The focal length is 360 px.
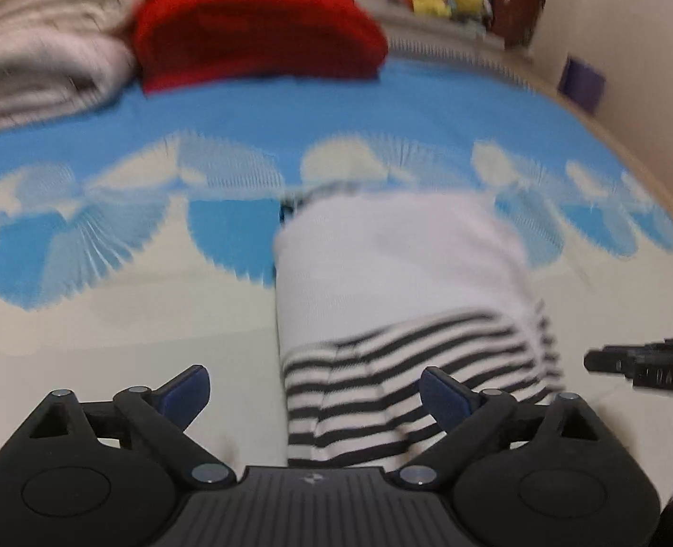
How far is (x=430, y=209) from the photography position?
0.307m

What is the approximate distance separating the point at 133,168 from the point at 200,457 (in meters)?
0.503

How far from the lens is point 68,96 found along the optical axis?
53.4 cm

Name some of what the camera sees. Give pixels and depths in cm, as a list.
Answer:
- folded red knit (259, 30): 61.6 cm
- blue-and-cream patterned bedspread (88, 348): 26.1 cm

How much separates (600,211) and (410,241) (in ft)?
1.998

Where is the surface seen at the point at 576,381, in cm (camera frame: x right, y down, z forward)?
(27.0, 11.7, 31.5)

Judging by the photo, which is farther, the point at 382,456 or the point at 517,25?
the point at 517,25

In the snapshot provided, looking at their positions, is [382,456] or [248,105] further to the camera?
[248,105]

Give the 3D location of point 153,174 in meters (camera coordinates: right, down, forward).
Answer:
(-0.257, -0.143, 0.439)

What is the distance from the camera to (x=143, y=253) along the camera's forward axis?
0.344 metres

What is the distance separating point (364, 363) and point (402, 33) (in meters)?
1.412

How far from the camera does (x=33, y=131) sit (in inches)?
20.10

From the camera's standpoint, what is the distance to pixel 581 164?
0.747 m

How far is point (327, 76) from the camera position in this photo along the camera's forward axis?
0.774m

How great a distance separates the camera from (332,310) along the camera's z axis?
23.9 cm

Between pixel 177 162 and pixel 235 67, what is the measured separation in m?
0.378

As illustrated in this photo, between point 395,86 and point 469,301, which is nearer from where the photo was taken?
point 469,301

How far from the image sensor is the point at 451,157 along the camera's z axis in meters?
0.591
